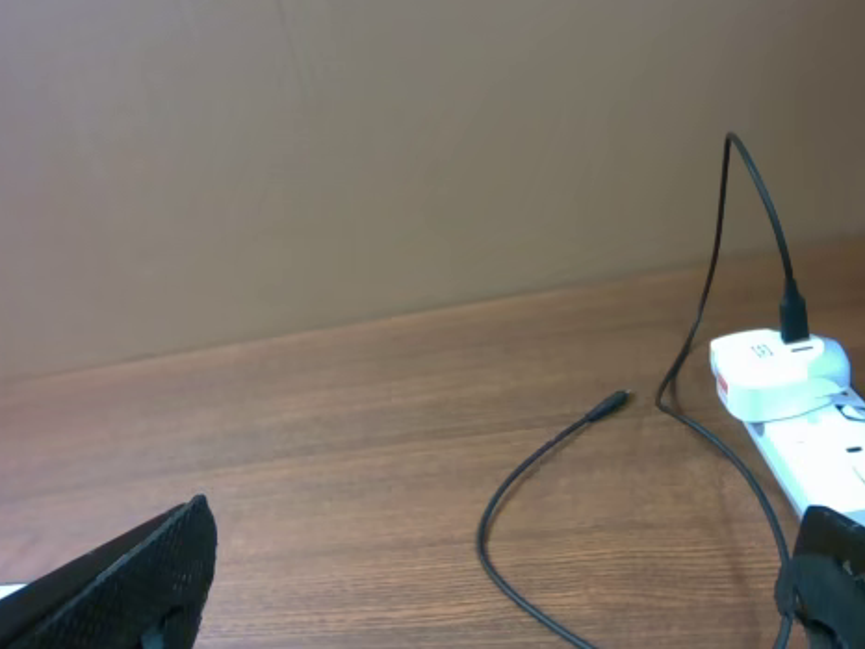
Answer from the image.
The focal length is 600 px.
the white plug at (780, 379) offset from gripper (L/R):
Right: 5.9 inches
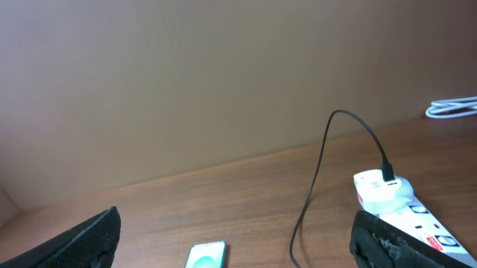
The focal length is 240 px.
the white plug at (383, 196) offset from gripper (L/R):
Right: 8.1 inches
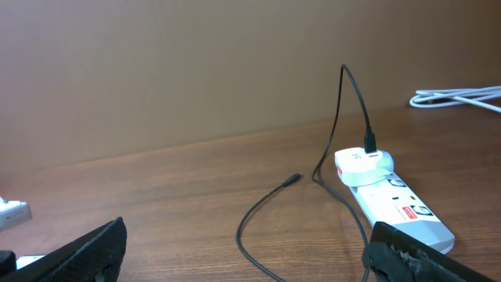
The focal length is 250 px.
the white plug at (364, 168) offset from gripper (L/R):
Right: 5.9 inches
